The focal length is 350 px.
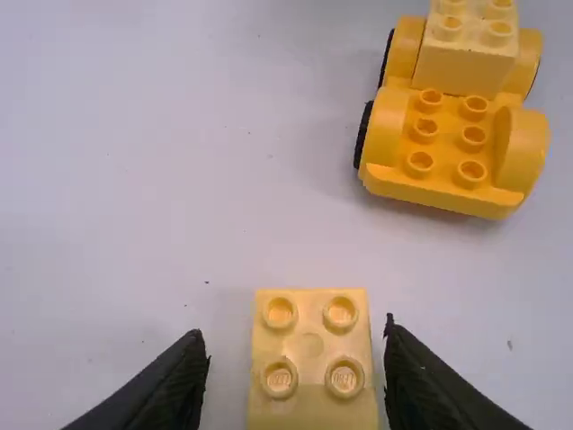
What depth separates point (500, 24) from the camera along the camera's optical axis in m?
0.12

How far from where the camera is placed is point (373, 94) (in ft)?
0.55

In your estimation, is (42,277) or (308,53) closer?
(42,277)

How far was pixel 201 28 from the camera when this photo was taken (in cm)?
20.9

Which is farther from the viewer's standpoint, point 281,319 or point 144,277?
point 144,277

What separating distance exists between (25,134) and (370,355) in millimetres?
186

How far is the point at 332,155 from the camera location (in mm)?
151

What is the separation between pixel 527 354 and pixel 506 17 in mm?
117

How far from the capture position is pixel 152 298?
123 mm

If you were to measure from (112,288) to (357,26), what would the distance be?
183 mm

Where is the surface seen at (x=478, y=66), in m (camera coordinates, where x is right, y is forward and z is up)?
(0.069, 0.123, 0.053)

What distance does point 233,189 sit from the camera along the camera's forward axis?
145 millimetres

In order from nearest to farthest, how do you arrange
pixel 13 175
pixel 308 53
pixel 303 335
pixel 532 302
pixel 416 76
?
pixel 303 335
pixel 532 302
pixel 416 76
pixel 13 175
pixel 308 53

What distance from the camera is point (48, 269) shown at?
0.13 meters

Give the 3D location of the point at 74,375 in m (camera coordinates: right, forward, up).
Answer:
(-0.068, 0.112, -0.051)

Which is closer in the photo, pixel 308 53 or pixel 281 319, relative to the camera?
pixel 281 319

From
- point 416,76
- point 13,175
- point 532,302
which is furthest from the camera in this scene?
point 13,175

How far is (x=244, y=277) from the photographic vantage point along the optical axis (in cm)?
12.5

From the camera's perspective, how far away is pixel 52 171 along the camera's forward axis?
6.24 inches

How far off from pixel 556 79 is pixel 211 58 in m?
0.17

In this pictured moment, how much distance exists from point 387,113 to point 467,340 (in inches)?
3.05

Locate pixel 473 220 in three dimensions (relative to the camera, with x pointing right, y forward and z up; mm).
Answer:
(70, 129, -2)

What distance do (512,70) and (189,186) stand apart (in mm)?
134
